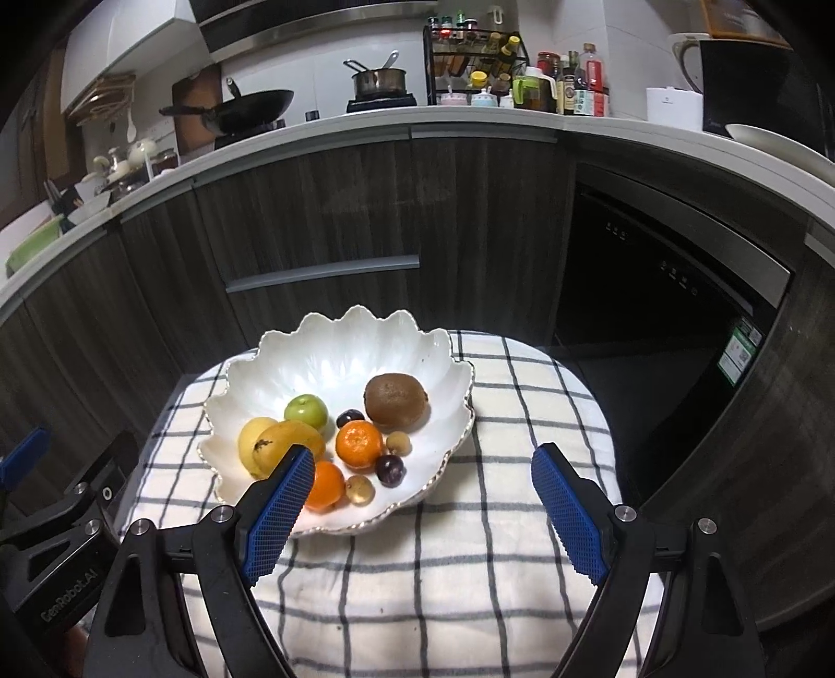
[INFO] which farther the white scalloped bowl vs the green apple: The white scalloped bowl
[INFO] the kiwi aperture needed: 6.4 cm
[INFO] distance from camera to the dark oven: 42.0 cm
[INFO] the white scalloped bowl at column 334, row 355–the checked cloth at column 470, row 574 distance: 30.1 cm
